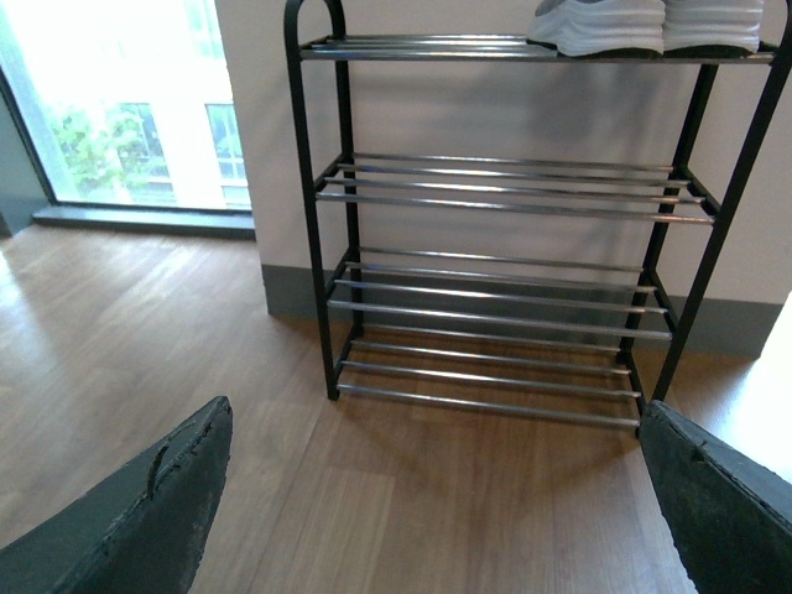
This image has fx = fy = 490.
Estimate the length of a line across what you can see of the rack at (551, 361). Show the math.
Real span ≈ 50.3 cm
Edge pixels: (306, 213), (734, 213)
Apparent span = 734 - 306 = 428 px
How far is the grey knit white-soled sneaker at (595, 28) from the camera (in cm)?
49.0
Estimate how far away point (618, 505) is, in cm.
65.9
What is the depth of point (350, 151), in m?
0.788
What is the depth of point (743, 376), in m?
0.846
